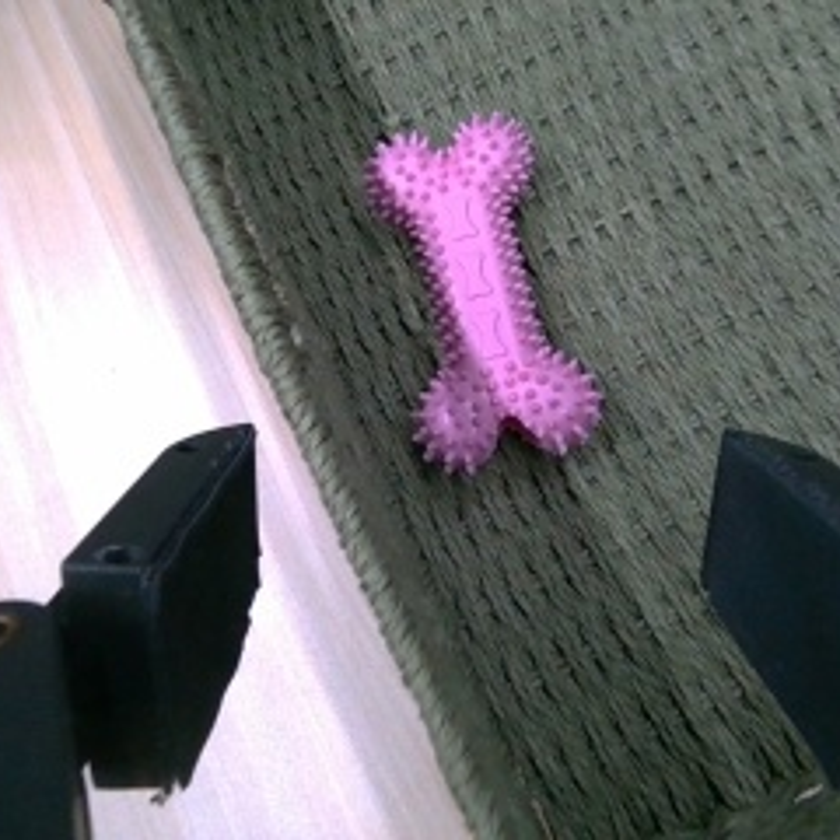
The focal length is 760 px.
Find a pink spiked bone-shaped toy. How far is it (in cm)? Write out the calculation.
Location: (442, 190)
Edge pixels: (453, 142), (510, 424)
Size in pixels = √((510 − 453)² + (424 − 142)²) = 288 px
Actual size ≈ 9.7 cm
Distance = focal length × actual size / size in pixels = 760 × 9.7 / 288 = 25.6 cm
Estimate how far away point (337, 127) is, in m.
0.293
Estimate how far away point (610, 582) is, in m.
0.244
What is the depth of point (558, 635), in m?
0.242
